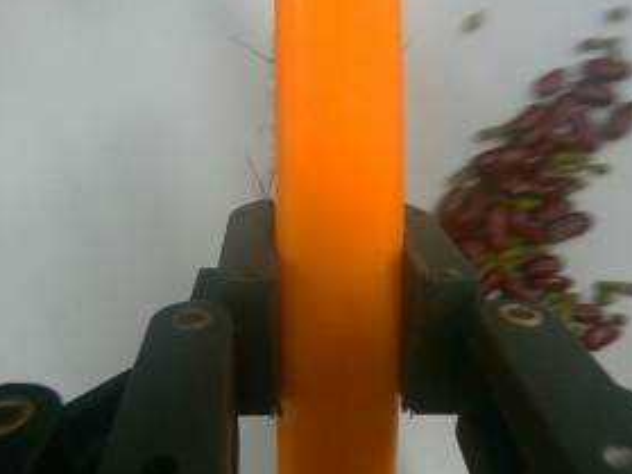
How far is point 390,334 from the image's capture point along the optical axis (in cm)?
7.8

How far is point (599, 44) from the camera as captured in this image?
0.19 metres

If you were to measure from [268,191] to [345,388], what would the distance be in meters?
0.12

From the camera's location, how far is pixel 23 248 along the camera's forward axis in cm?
19.5

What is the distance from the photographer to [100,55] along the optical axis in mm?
203

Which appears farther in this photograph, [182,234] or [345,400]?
[182,234]

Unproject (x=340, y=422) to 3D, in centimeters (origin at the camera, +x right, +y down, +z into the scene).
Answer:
(0.4, 3.0, 7.9)

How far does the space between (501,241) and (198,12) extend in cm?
15.1

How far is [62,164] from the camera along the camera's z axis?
0.649 ft

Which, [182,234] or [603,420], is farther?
[182,234]

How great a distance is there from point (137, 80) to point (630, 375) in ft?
0.71

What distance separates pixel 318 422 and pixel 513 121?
0.15m

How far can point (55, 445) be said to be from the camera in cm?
5.6

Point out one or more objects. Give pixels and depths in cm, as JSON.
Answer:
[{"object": "handle", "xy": [336, 146], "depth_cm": 7.7}]

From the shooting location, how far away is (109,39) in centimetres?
20.3

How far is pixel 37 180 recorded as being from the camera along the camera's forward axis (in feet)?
0.65

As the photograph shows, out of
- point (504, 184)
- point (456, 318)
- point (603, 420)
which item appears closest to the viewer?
point (603, 420)

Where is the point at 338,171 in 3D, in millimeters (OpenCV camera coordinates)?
(3, -10, 76)
